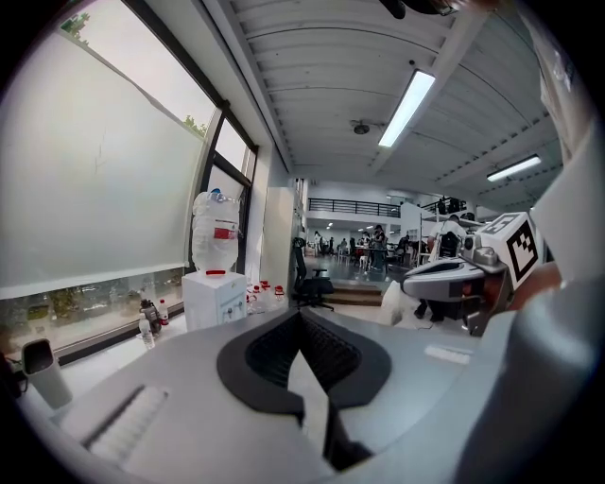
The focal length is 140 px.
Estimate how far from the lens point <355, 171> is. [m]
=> 3.027 metres
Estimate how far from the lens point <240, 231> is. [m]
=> 1.973 metres
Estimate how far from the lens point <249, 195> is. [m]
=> 1.999 metres
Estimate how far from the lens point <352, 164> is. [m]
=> 2.891 metres
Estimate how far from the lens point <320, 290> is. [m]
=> 1.952 metres
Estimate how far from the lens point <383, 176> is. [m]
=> 2.938 metres
